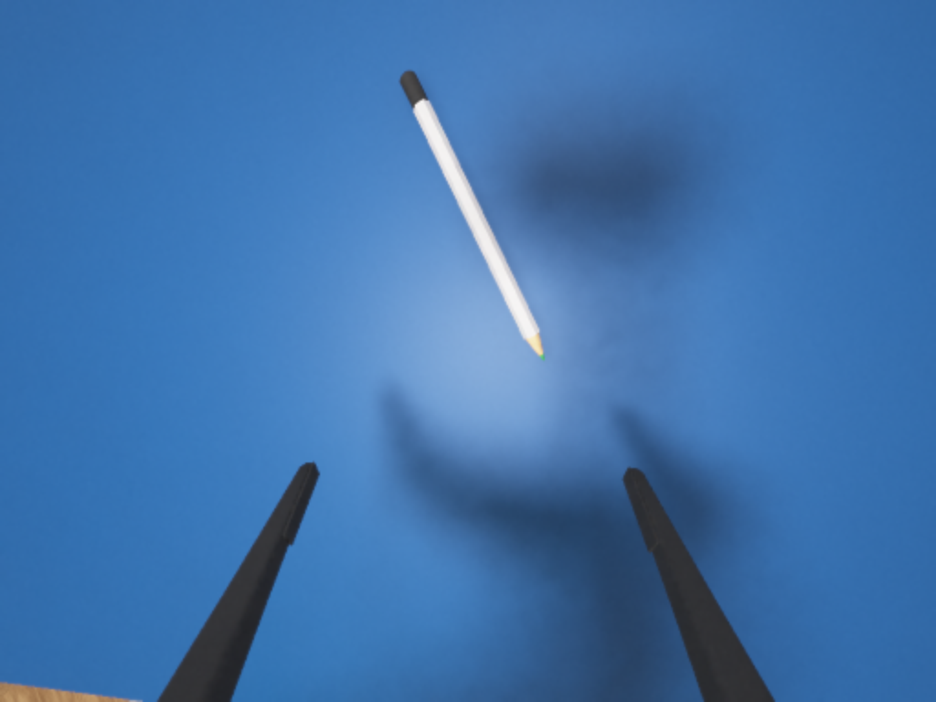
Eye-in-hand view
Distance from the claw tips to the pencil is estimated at 3.8in.
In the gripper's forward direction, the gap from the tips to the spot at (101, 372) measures 3.0in.
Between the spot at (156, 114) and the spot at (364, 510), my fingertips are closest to the spot at (364, 510).
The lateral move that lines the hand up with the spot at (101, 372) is 8.1in left.
